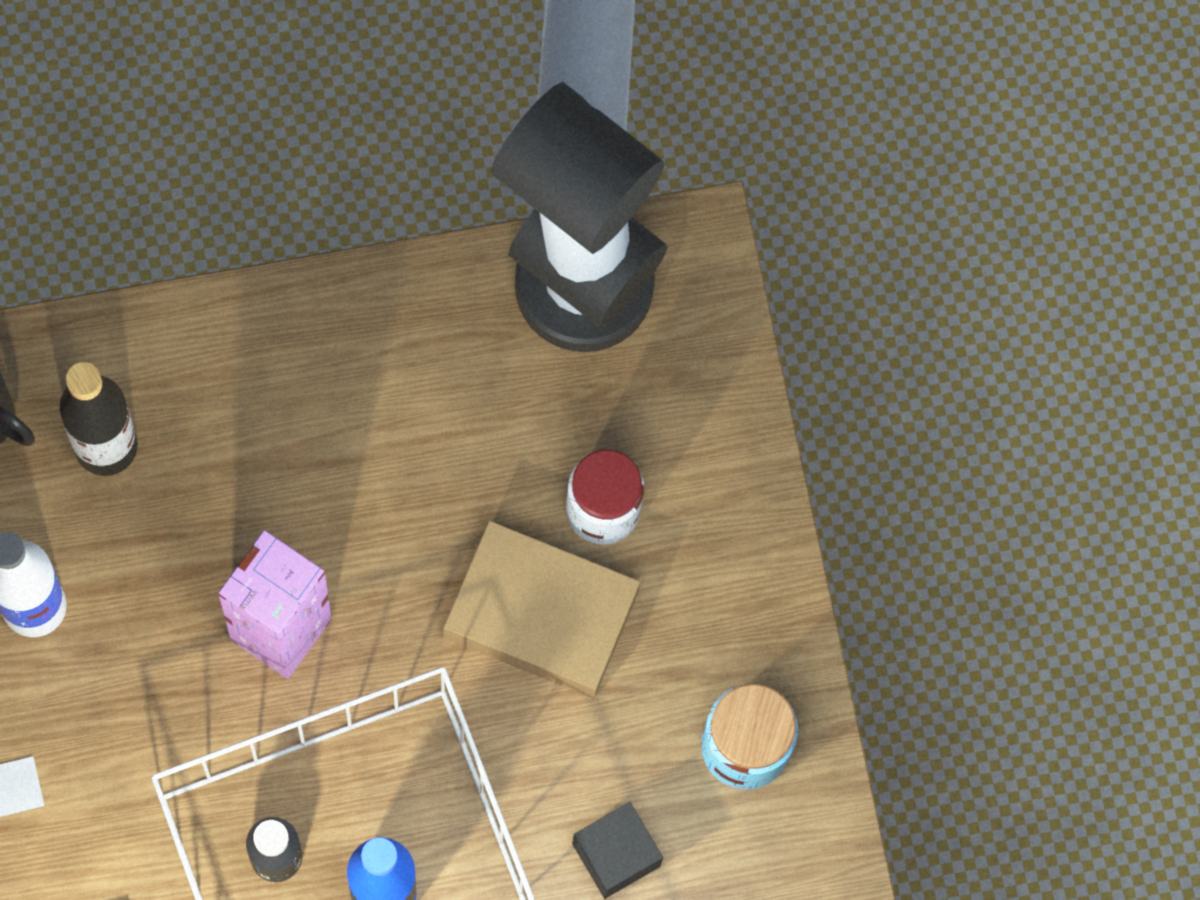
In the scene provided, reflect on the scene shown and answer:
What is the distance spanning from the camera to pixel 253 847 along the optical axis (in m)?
3.470

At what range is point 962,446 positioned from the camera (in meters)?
4.505

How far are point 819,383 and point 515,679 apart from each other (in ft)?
3.311

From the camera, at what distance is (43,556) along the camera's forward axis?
3.473m

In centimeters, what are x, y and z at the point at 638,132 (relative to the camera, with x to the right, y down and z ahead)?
(4.5, -37.5, 458.7)

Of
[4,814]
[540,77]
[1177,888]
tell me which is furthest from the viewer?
[1177,888]

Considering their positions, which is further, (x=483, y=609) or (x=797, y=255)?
(x=797, y=255)

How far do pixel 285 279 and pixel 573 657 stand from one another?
46.5 centimetres

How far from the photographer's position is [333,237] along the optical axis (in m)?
4.541

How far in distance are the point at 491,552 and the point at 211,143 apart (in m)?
1.129

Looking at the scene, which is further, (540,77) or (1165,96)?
(1165,96)

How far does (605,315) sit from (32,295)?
1.153m

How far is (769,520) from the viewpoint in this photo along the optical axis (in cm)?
365.8

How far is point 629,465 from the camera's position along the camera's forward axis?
355.9 centimetres

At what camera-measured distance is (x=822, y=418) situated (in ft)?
14.787

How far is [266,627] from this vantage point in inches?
134.45

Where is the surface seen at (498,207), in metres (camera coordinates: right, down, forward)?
(-0.119, -0.284, 4.558)
